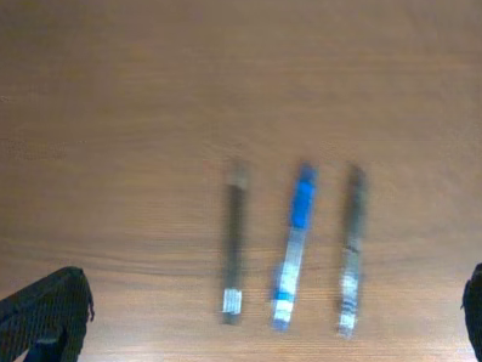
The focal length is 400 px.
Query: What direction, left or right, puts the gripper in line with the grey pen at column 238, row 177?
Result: left
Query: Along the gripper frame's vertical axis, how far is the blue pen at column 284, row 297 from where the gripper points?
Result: down 0.195 m
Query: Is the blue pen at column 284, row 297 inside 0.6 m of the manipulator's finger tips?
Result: yes
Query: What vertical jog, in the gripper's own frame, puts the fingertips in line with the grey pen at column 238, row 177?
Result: down 0.110 m
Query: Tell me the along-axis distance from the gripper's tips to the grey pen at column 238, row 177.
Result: 0.237 m
